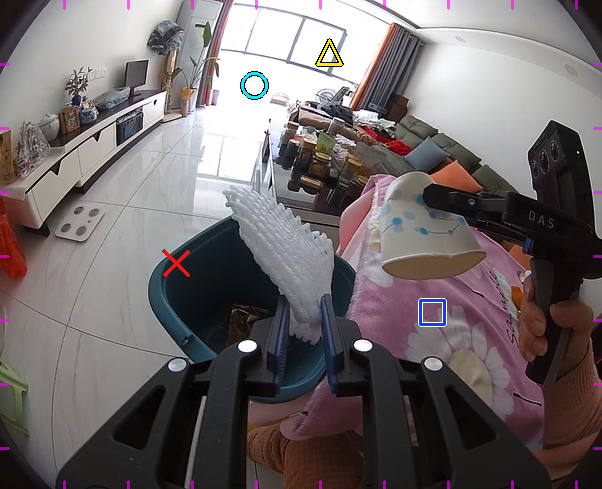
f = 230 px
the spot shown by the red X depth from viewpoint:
23.1 cm.
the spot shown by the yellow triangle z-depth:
344.7 cm.
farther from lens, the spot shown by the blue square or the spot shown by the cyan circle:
The spot shown by the cyan circle.
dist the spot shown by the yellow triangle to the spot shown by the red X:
504.2 cm.
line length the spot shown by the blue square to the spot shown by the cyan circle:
484.0 cm.
